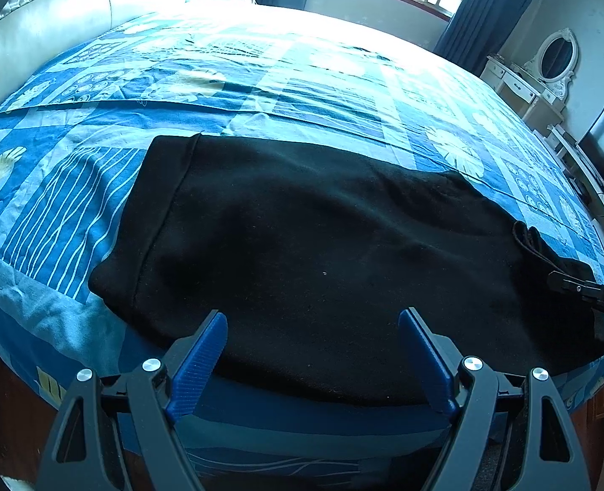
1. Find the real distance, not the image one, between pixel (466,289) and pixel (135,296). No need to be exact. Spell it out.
twenty-three centimetres
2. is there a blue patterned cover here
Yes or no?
yes
